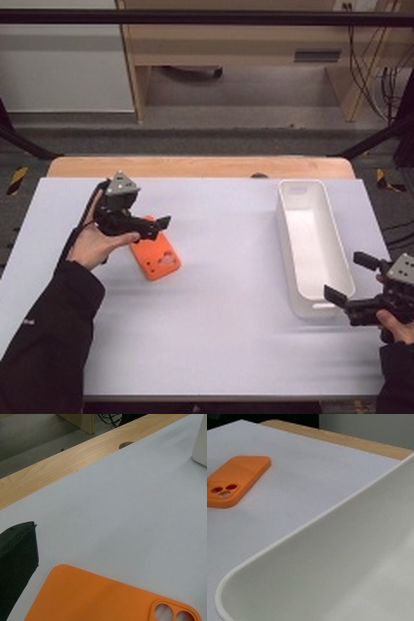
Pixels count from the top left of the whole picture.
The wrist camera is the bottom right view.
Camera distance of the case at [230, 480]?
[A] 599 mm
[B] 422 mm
B

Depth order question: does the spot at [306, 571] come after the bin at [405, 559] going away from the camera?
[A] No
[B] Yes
A

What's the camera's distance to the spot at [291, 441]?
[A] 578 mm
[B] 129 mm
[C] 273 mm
A

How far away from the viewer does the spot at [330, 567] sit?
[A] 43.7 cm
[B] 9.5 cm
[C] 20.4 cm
C

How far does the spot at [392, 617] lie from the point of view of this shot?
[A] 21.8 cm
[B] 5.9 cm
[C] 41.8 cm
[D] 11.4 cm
A

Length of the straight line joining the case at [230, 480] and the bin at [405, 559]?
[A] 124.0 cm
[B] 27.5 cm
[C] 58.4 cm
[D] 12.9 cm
B

